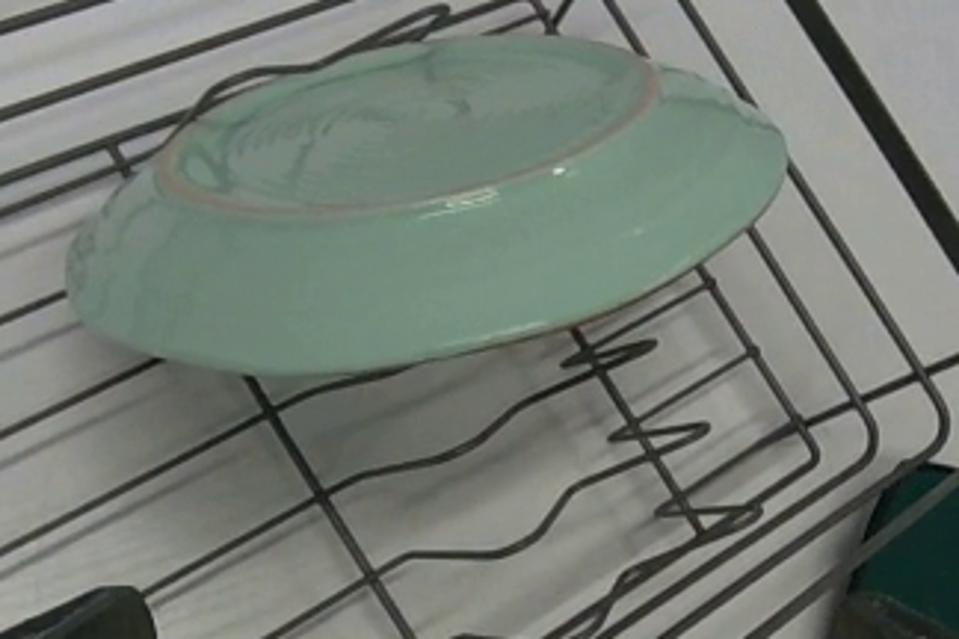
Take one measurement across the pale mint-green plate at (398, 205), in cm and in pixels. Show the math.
Physical span: about 18.5 cm
Edge pixels: (70, 271), (776, 130)
Span in pixels = sqrt((776 - 70)^2 + (271 - 130)^2) = 720 px
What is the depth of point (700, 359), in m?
0.444
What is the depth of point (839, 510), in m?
0.413
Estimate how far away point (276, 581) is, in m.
0.365
